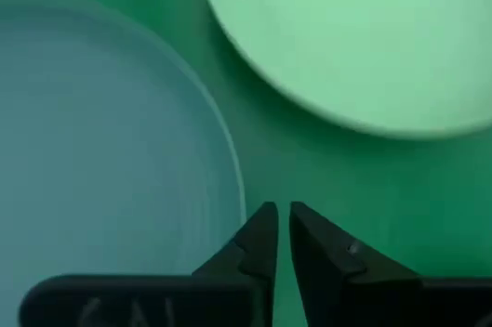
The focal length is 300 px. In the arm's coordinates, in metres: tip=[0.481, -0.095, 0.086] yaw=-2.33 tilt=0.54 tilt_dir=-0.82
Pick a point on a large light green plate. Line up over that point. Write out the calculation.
Large light green plate: pixel (411, 65)
Spot straight below the gripper: (263, 215)
Offset right in the image ≈ 0.097 m
Offset up in the image ≈ 0.099 m
Image right, in the arm's axes = (cos(yaw), sin(yaw)) = (cos(-2.33), sin(-2.33)) = (-0.688, -0.725)
Image up, in the arm's axes = (-sin(yaw), cos(yaw)) = (0.725, -0.688)
Move = offset right × image right + offset up × image up = 0.097 × (-0.688, -0.725) + 0.099 × (0.725, -0.688) = (0.005, -0.138) m
Target = tip + move = (0.481, -0.095) + (0.005, -0.138) = (0.486, -0.233) m
Distance to move = √(0.005² + (-0.138)²) = 0.138 m
Lined up before moving (within 0.02 m)? 0.138 ≥ 0.02, so no
